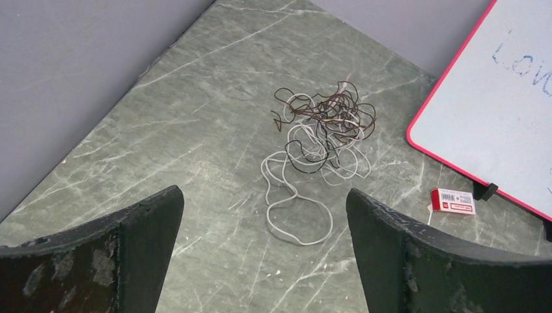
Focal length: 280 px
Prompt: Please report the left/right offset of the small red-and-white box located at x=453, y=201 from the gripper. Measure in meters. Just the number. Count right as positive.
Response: 0.297

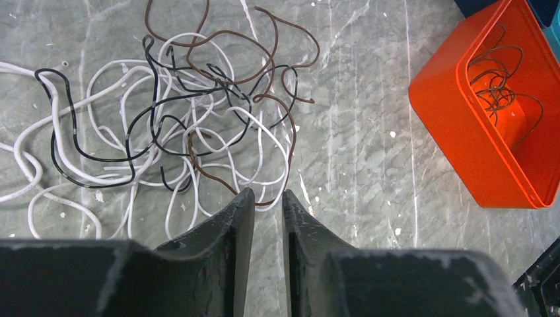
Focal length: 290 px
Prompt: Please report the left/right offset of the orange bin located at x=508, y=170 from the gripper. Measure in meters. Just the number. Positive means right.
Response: 0.230

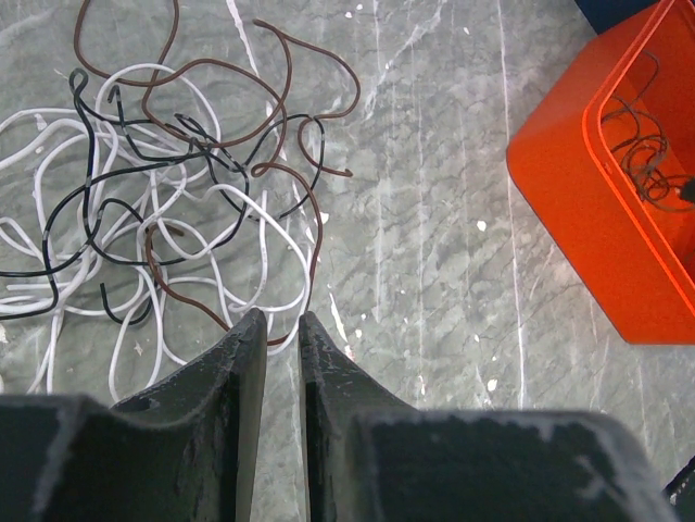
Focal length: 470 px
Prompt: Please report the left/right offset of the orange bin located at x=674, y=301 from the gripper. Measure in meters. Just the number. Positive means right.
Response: 0.236

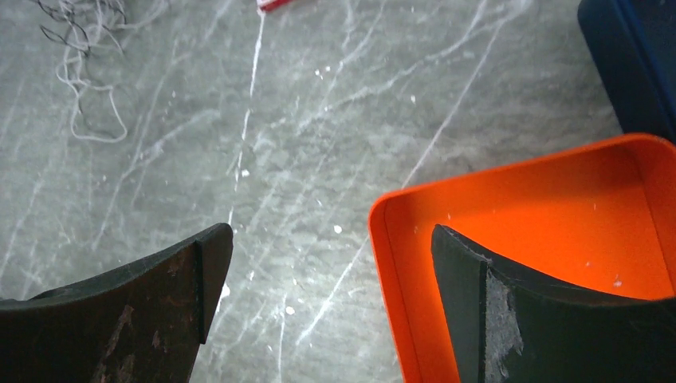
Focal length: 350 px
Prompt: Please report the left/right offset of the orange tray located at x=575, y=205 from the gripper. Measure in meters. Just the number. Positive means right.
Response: 0.174

